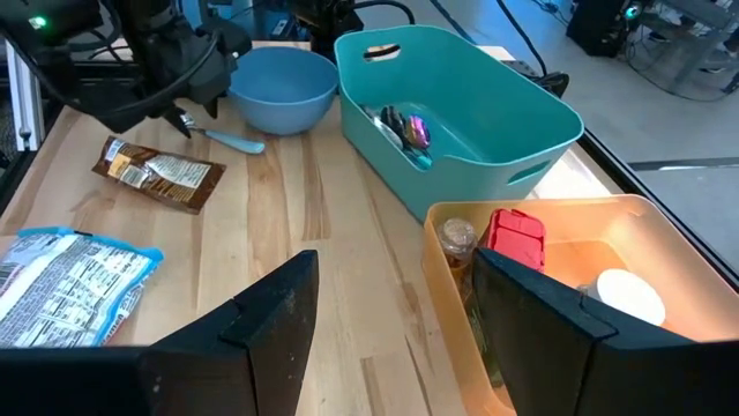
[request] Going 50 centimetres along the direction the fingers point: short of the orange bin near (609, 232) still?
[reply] no
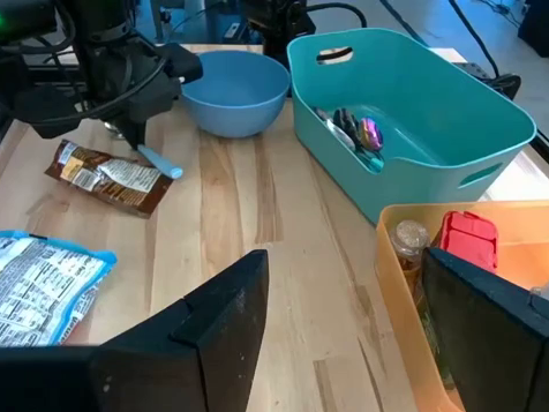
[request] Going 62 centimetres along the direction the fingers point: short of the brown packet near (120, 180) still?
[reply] no
